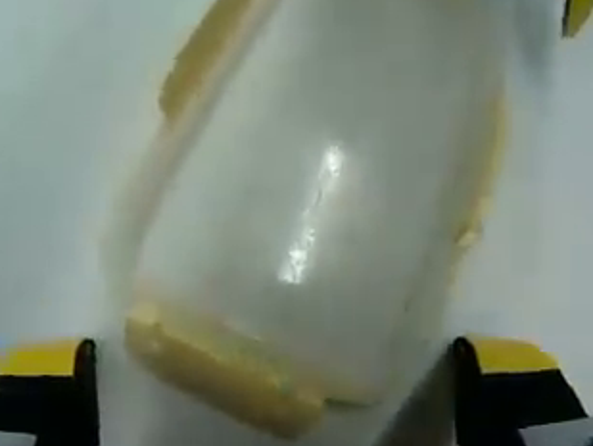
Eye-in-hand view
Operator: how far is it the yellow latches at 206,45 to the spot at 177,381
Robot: Around 12.9 cm, point to point.
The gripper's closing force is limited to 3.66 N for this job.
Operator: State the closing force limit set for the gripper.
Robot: 3.66 N
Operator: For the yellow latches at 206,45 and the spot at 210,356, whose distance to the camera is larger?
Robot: The yellow latches at 206,45 sits farther back.
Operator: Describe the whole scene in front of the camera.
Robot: A clear or whitish, glossy object with yellowish pieces along its edges lies tilted on a pale surface, with a bright reflection near its middle. Black and yellow gripper fingers show at the lower left and lower right. The picture is rather blurry.
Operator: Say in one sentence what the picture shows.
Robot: A blurry close-up shows a shiny, translucent-looking object with yellowish edge pieces on a pale surface, between two black and yellow gripper fingers.
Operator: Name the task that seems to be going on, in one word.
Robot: Grasping
